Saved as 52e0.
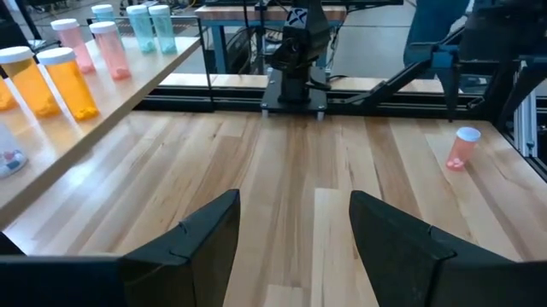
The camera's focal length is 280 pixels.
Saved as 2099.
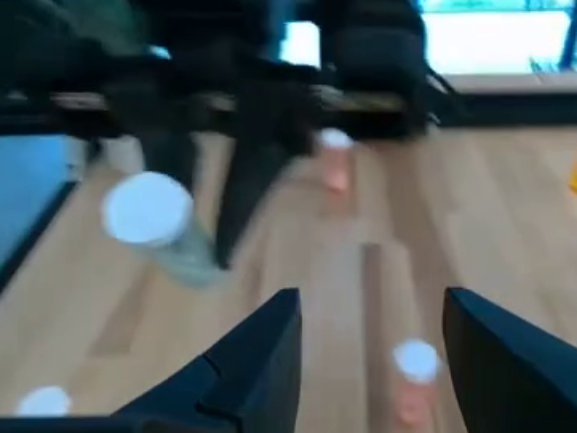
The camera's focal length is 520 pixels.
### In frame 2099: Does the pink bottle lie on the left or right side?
Right.

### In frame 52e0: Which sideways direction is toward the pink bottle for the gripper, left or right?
Left.

